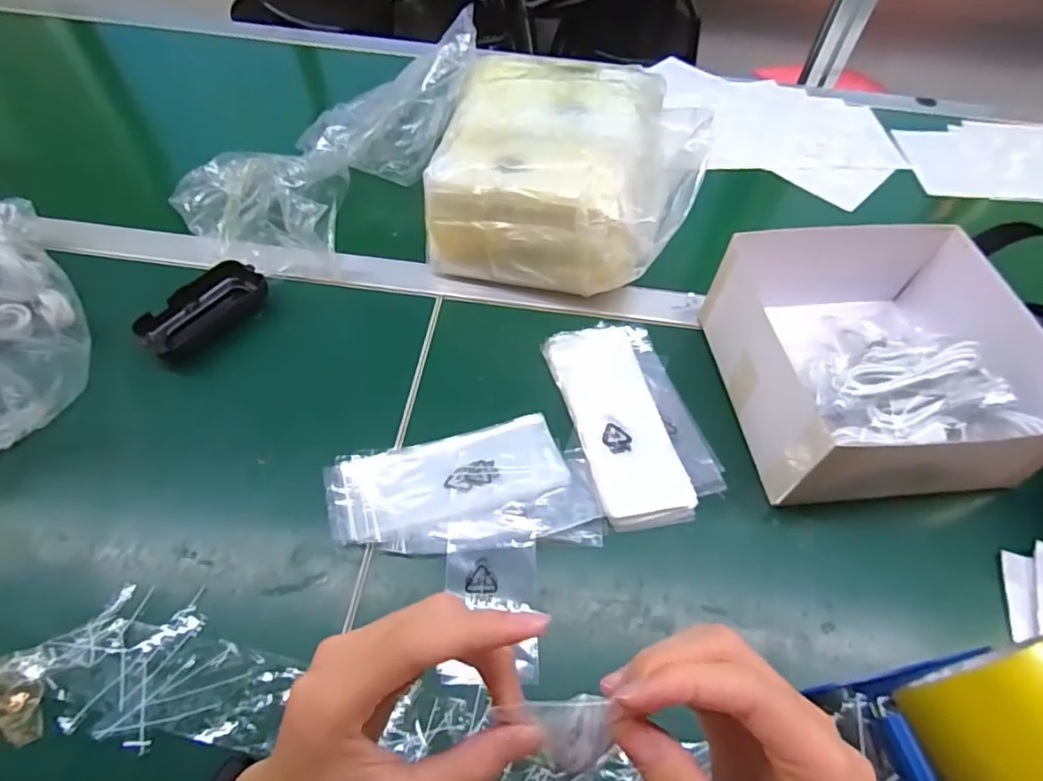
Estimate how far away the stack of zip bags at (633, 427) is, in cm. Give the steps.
Edges: (599, 326), (675, 522)
Actual size ≈ 17.3 cm
Size in the image = √((675 - 599)² + (522 - 326)²) = 210 px
Focal length ≈ 570 px
Distance = focal length · actual size / size in the image = 570 · 17.3 / 210 = 47.0 cm
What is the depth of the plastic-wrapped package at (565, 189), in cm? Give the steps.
Edges: (423, 174), (704, 174)
Actual size ≈ 27.1 cm
Size in the image = 704 - 423 = 281 px
Distance = focal length · actual size / size in the image = 570 · 27.1 / 281 = 55.0 cm
